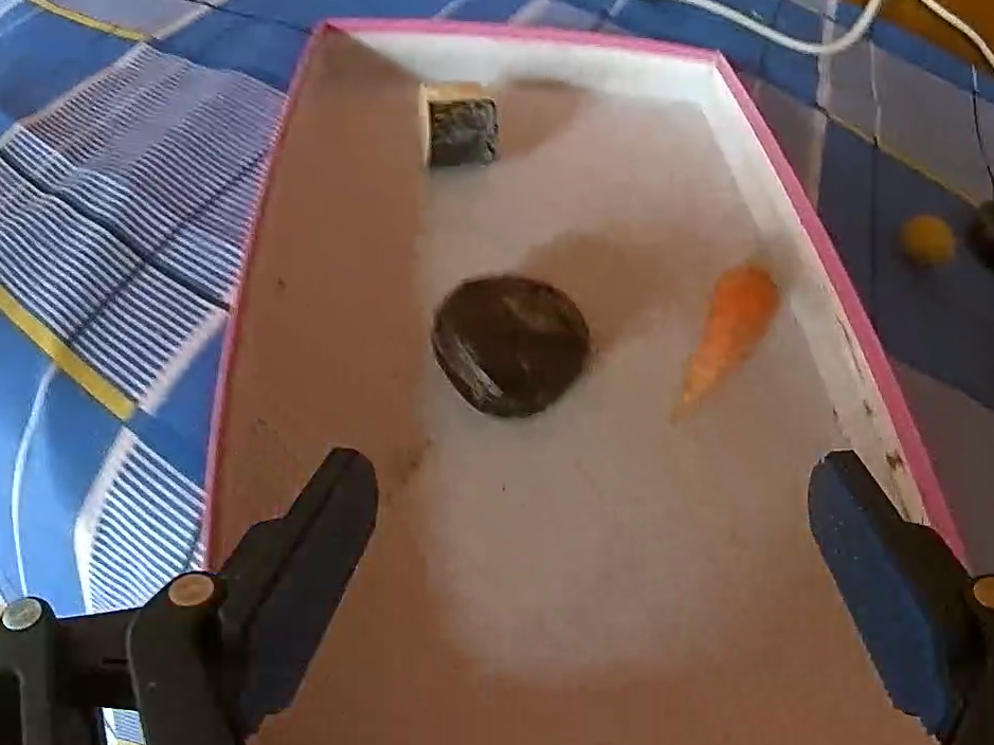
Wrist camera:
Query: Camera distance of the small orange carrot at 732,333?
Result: Approx. 20.2 centimetres.
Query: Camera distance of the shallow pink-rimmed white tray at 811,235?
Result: Approx. 22.7 centimetres.
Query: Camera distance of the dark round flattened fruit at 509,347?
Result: Approx. 17.1 centimetres.
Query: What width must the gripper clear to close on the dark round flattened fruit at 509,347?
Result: Approx. 4.1 centimetres.
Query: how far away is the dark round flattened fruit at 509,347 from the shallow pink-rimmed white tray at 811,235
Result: Approx. 12.1 centimetres.
